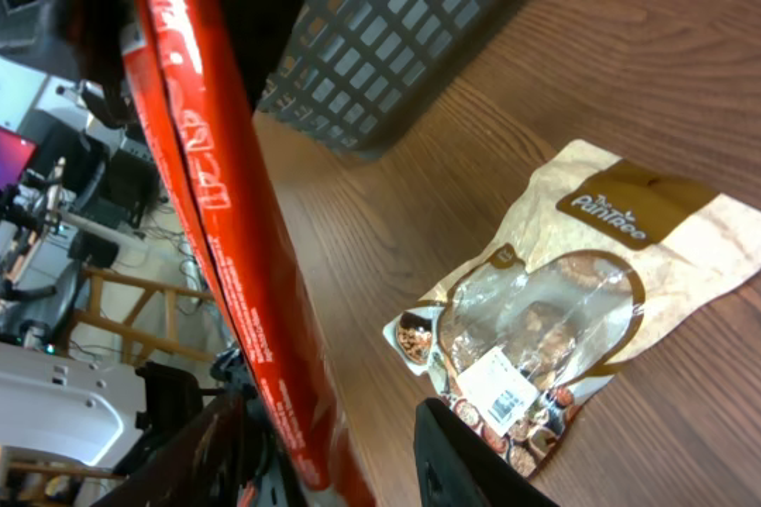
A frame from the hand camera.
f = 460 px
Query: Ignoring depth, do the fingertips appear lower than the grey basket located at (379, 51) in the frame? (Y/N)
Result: Y.
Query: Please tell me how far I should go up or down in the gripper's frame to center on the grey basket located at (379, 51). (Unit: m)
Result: You'd move 0.06 m up.
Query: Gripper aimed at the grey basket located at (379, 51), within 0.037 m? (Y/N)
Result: N.
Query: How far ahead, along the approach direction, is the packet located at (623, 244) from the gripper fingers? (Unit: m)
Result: 0.19 m or so.
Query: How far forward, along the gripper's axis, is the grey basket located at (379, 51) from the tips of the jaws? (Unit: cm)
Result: About 40 cm along the axis.
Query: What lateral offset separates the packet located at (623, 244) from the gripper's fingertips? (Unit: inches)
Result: That's 7 in right.
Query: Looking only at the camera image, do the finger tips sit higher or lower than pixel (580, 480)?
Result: In the camera image, the finger tips appear higher than pixel (580, 480).
